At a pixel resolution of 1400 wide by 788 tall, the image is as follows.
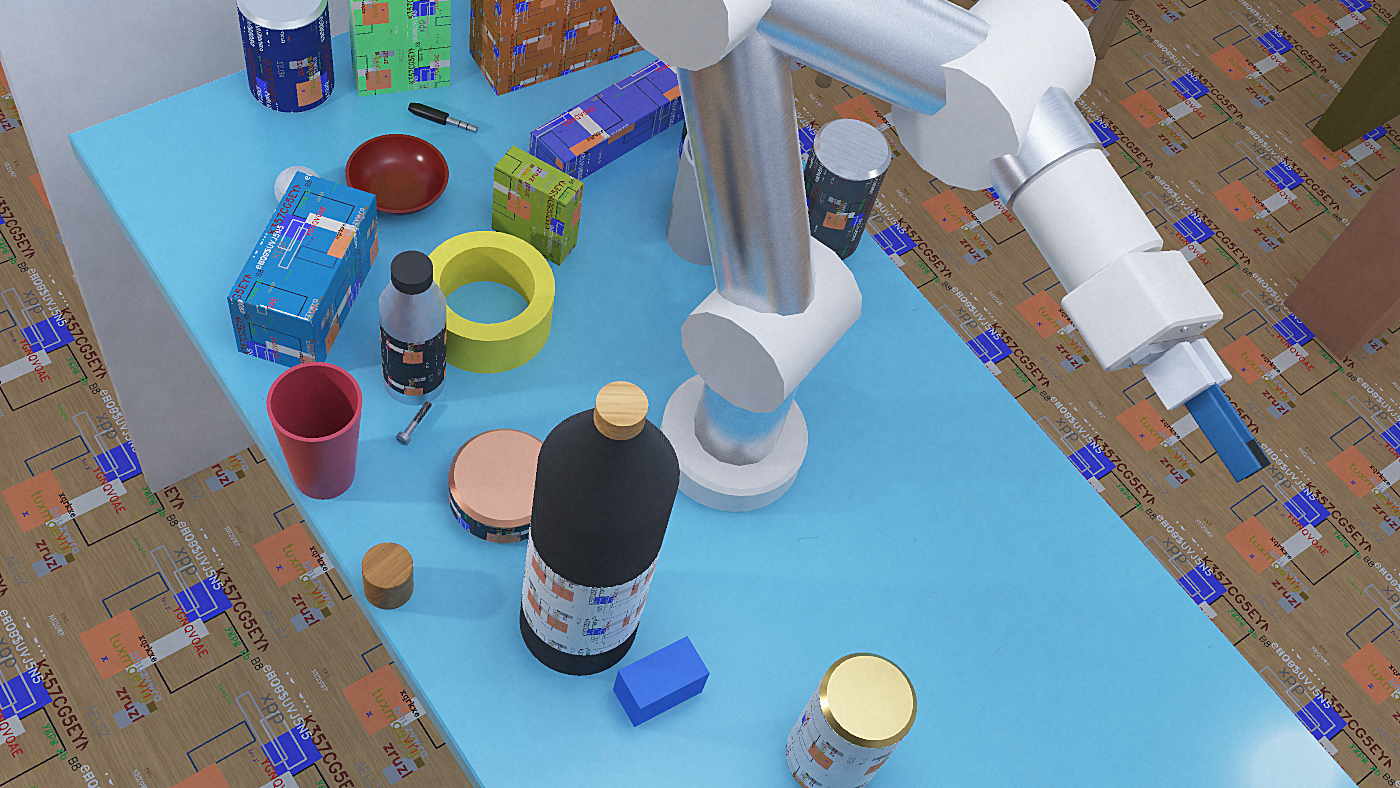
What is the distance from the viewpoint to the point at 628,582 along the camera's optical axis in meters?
0.97

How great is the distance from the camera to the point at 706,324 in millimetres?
1020

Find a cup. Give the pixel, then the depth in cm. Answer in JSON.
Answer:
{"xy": [317, 414], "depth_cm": 111.9}

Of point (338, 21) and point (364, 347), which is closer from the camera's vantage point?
point (364, 347)

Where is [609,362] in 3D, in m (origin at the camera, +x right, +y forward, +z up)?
(-0.075, 1.237, 0.026)

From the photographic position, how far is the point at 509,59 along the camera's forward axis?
133.8 cm

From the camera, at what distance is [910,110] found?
915mm

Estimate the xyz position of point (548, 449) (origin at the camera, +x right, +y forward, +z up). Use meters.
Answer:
(-0.092, 0.908, -0.034)

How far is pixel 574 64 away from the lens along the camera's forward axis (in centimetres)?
139.1

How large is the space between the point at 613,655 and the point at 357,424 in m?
0.25

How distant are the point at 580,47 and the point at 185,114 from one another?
354mm

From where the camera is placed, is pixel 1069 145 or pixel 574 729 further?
pixel 574 729

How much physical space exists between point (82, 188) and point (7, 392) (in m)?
0.68

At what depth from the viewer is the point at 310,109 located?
132.4 cm

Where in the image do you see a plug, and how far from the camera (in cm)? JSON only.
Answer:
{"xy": [439, 117], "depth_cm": 133.5}

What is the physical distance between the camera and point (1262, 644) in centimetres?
214.3

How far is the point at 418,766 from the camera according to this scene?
6.148ft

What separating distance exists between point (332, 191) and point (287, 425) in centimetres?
20.6
